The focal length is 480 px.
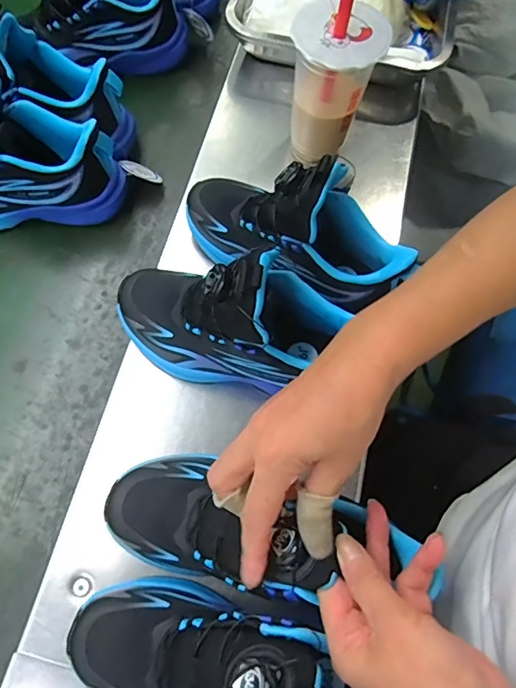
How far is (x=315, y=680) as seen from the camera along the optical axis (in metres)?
0.264

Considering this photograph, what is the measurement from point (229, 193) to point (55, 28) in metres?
0.323

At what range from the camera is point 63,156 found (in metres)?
0.518

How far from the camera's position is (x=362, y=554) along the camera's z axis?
0.953 ft

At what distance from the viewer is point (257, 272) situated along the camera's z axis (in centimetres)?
30.8

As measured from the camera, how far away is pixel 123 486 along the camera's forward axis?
370mm

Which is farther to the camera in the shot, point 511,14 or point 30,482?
point 511,14

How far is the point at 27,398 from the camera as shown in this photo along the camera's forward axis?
455mm

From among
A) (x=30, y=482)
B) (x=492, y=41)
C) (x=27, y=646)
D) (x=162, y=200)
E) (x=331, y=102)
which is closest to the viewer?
(x=27, y=646)

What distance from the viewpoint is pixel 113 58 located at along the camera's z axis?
0.588 m

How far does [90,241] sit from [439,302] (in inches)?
15.67

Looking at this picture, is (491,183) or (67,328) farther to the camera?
(491,183)

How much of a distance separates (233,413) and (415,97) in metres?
0.499

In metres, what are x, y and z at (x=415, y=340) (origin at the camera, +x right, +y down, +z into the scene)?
(0.086, -0.002, 0.268)

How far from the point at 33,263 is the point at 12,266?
2.2cm

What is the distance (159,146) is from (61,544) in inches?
17.81

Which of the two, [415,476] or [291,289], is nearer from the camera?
[291,289]

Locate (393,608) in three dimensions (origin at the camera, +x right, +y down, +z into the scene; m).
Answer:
(0.069, 0.136, 0.253)

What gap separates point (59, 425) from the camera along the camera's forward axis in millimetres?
447

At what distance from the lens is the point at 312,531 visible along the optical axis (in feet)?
0.940

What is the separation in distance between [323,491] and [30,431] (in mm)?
297

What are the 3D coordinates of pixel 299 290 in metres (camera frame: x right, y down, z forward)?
(0.033, -0.043, 0.385)

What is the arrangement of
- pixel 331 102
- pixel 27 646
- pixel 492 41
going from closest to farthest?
pixel 27 646
pixel 331 102
pixel 492 41
